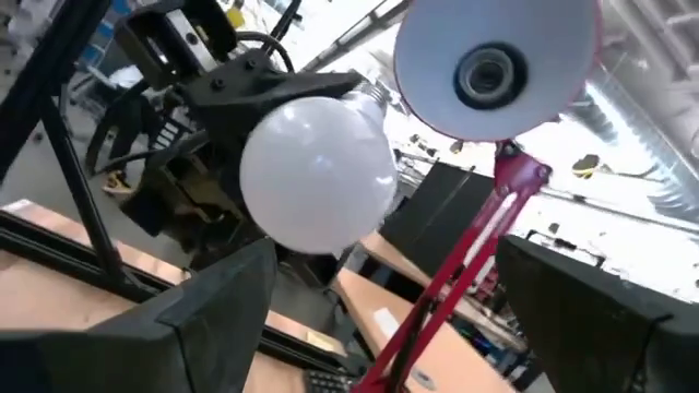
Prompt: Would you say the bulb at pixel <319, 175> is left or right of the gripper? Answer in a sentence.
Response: The bulb at pixel <319, 175> lies to the gripper's left.

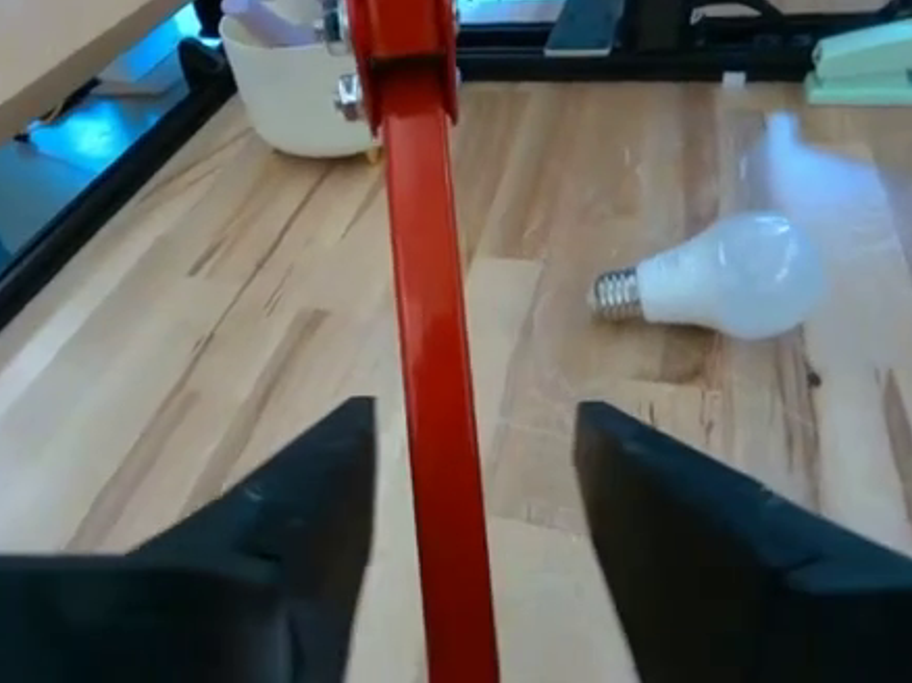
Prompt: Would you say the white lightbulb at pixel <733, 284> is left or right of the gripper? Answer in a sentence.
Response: The white lightbulb at pixel <733, 284> lies to the gripper's right.

